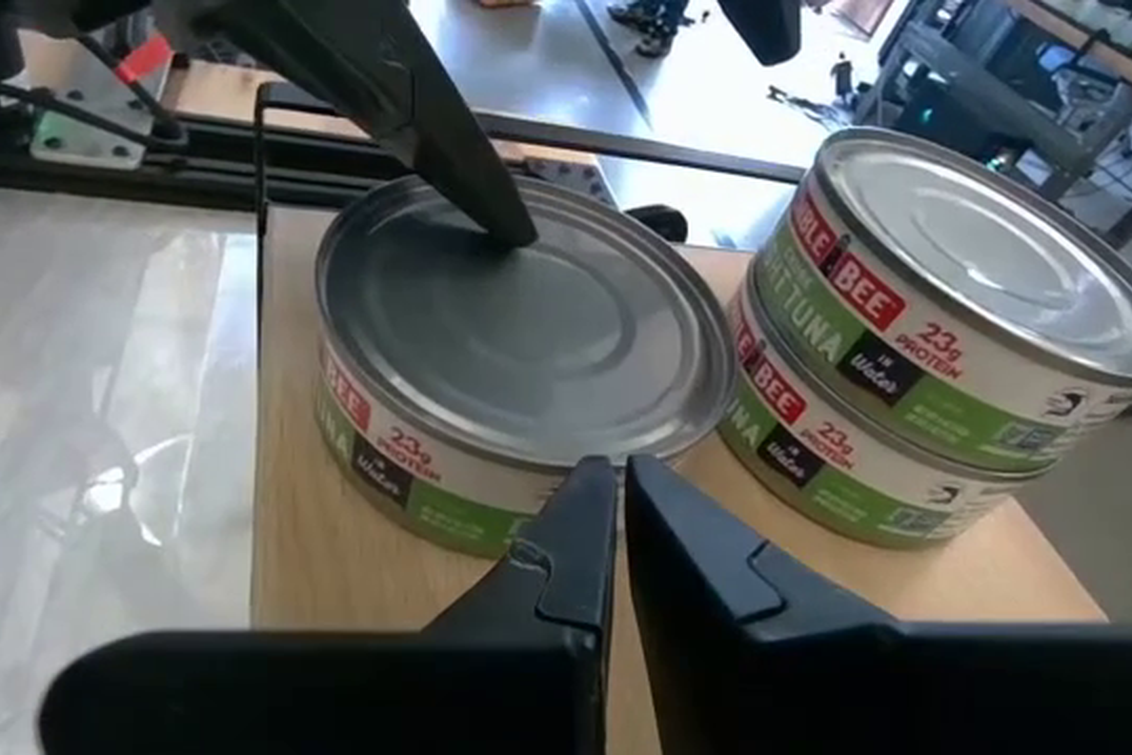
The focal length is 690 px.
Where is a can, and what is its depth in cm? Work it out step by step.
Pixel: (964, 312)
Edge pixels: (790, 208), (1122, 407)
Size in pixels = sqrt((1122 - 790)**2 + (407 - 208)**2) = 387 px
Real size ~ 7.3 cm
Depth = focal length * real size / size in pixels = 690 * 7.3 / 387 = 13.0 cm
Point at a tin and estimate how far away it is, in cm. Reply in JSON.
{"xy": [899, 497], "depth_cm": 14.7}
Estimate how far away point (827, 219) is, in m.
0.14
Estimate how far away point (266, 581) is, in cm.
12.1
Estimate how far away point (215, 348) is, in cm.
34.0
